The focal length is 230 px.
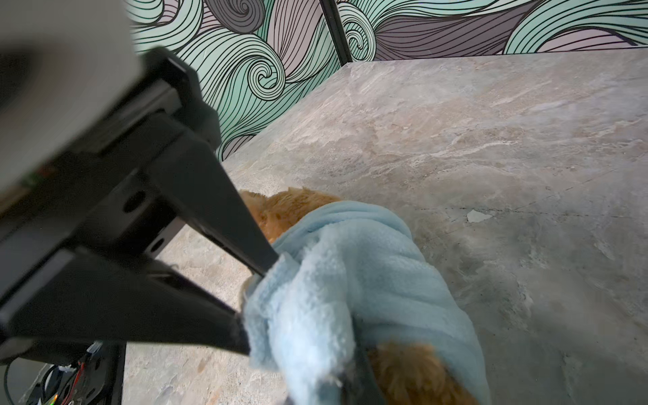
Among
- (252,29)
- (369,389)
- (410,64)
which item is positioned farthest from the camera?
(252,29)

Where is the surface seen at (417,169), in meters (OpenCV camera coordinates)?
(0.111, -0.037, 0.303)

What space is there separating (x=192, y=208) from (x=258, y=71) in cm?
66.1

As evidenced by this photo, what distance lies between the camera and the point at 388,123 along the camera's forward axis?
39.9 centimetres

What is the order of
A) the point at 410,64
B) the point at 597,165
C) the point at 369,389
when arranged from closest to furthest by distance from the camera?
the point at 369,389
the point at 597,165
the point at 410,64

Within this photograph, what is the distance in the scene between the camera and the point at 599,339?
5.70 inches

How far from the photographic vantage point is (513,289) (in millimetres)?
180

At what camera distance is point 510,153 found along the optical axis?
26.1 cm

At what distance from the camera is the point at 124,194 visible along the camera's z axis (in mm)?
65

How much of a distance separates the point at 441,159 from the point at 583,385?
22.3cm

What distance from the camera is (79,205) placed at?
5.8 centimetres

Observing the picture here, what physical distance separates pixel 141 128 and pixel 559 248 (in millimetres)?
273

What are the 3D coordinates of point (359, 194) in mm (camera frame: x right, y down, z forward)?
(36, -5, 315)

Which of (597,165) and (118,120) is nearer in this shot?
(118,120)

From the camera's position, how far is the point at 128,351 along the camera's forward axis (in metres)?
0.300

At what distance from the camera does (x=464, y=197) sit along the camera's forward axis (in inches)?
9.77

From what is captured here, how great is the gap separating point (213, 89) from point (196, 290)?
63.2cm

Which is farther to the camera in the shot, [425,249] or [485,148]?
[485,148]

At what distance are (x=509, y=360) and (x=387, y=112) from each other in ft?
1.220

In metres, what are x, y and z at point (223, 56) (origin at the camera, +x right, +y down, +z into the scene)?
(-0.272, -0.331, 0.563)

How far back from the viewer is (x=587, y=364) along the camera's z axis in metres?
0.140

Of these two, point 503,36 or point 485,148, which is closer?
point 485,148

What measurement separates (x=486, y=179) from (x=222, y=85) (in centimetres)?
61.4
